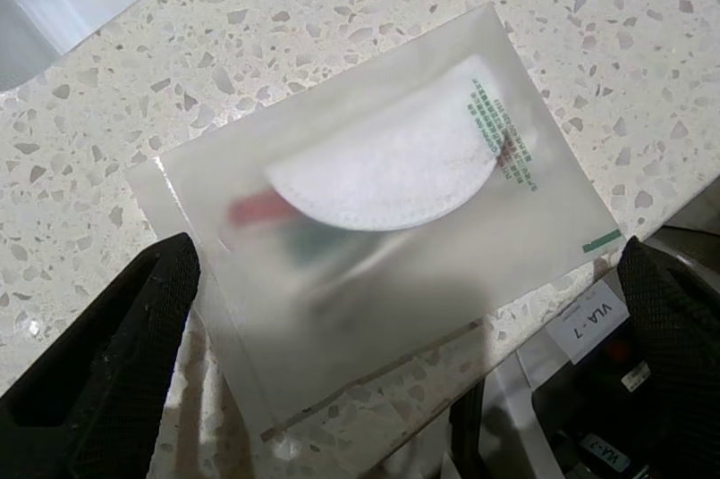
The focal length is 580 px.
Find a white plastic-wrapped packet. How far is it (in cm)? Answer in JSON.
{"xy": [384, 205], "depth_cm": 14.0}
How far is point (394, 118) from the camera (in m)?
0.14
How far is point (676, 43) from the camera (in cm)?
14.8
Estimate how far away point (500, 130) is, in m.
0.14
